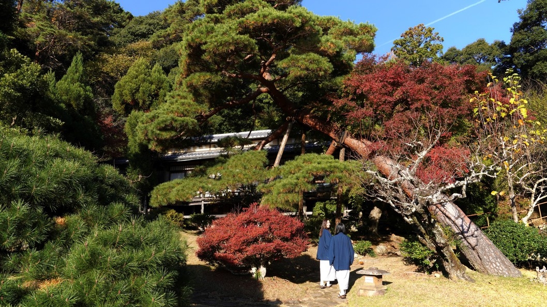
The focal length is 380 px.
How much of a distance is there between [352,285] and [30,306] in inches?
239

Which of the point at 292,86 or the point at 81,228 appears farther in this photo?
the point at 292,86

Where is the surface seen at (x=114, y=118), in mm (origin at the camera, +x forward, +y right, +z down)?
(22844, -9536, -2078)

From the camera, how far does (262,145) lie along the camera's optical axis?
11.1 meters

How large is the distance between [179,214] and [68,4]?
67.5 ft

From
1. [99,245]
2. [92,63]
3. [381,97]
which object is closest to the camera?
[99,245]

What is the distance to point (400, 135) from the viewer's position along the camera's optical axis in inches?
386

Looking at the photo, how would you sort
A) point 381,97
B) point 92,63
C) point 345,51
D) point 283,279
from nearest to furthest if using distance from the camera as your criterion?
point 283,279 → point 381,97 → point 345,51 → point 92,63

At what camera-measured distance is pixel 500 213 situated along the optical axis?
41.9 feet

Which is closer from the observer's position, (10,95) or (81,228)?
(81,228)

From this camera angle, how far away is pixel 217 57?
32.0 ft

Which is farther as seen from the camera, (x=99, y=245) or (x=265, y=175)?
(x=265, y=175)

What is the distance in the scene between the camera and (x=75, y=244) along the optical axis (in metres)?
3.14

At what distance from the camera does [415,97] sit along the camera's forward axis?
371 inches

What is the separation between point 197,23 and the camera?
34.9ft

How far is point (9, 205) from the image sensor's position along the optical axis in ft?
10.00

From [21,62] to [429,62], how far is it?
37.3 ft

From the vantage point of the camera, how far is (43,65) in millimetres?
22125

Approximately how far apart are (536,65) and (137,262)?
26.9 metres

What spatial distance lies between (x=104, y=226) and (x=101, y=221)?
0.07 meters

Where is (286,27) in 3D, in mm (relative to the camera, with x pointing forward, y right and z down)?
(9609, 320, -3183)

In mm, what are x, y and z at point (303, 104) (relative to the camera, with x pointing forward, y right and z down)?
(12586, 982, -1606)

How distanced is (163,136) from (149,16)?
2974 centimetres
